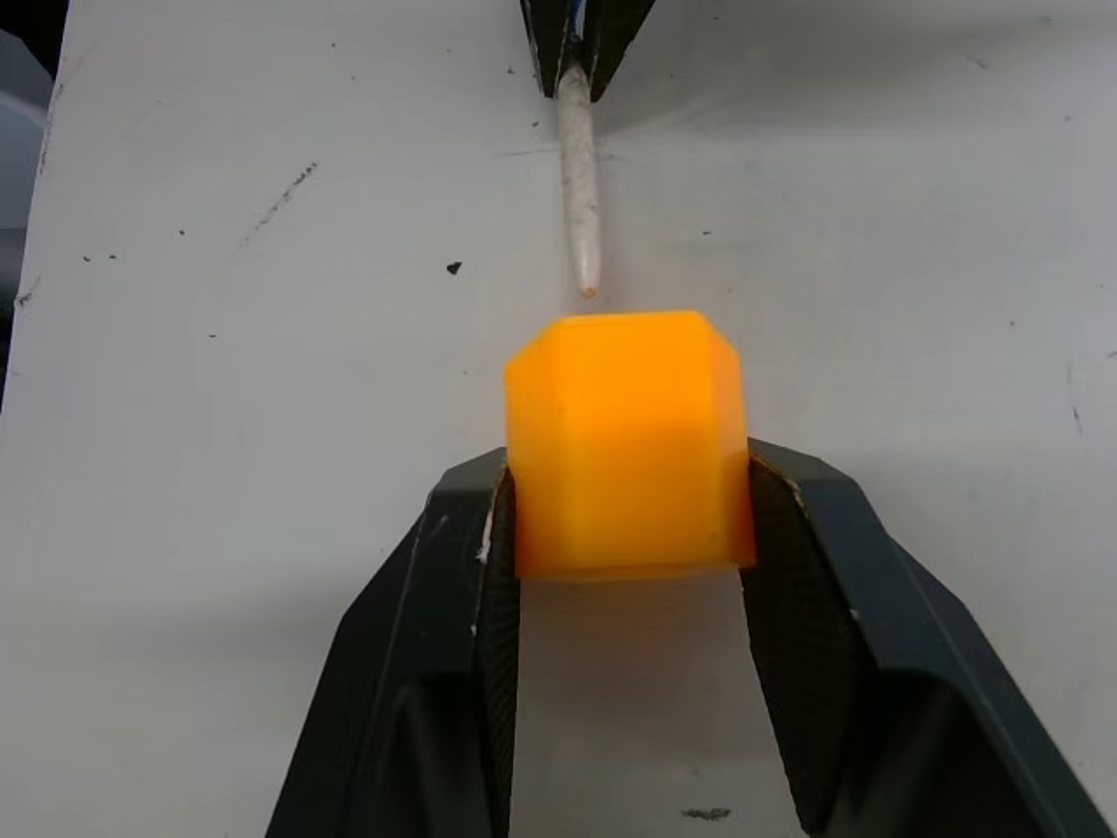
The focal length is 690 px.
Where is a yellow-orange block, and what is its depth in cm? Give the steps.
Pixel: (629, 440)
Edges: (619, 312), (635, 577)
Size in pixels = √((635 - 619)² + (577 - 312)²) = 265 px
Real size ≈ 3.2 cm
Distance = focal length × real size / size in pixels = 690 × 3.2 / 265 = 8.3 cm
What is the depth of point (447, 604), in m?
0.064
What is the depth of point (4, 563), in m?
0.097
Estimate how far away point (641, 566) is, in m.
0.077
